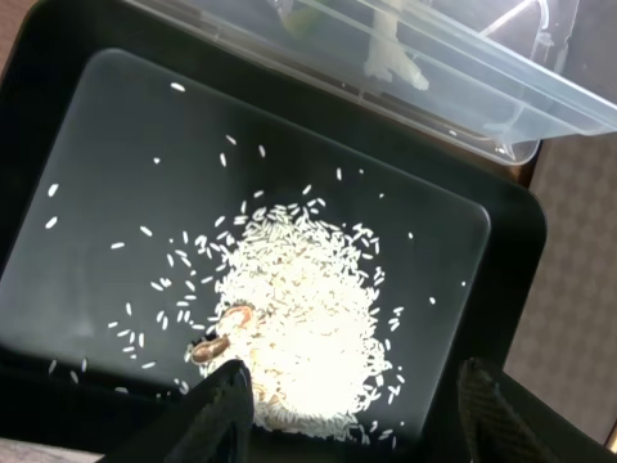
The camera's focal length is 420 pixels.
Camera distance of the spot at pixel [558, 272]? -> approx. 27.5 centimetres
Distance of the spot at pixel [268, 169] from the lens? -> approx. 23.3 centimetres
Depth estimate for the spot at pixel [501, 26], please. -> approx. 25.6 centimetres
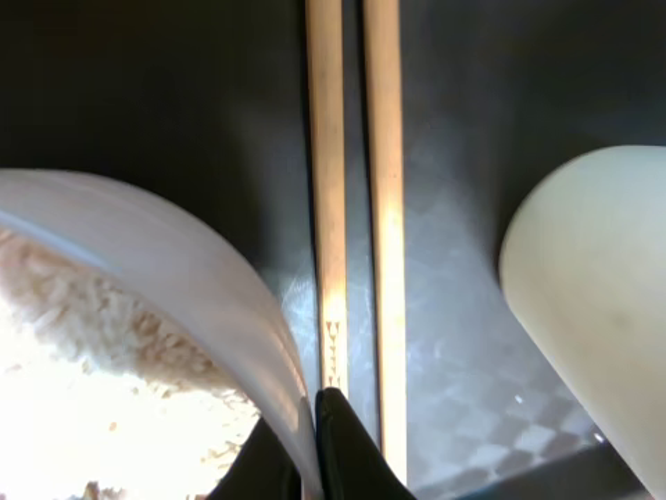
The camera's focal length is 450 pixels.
Camera distance of the spot at pixel [559, 39]? -> approx. 11.0 centimetres
Distance of the spot at pixel [491, 425] from the lens? -> approx. 15.7 centimetres
Depth estimate for the spot at pixel [544, 124], please. -> approx. 11.8 centimetres
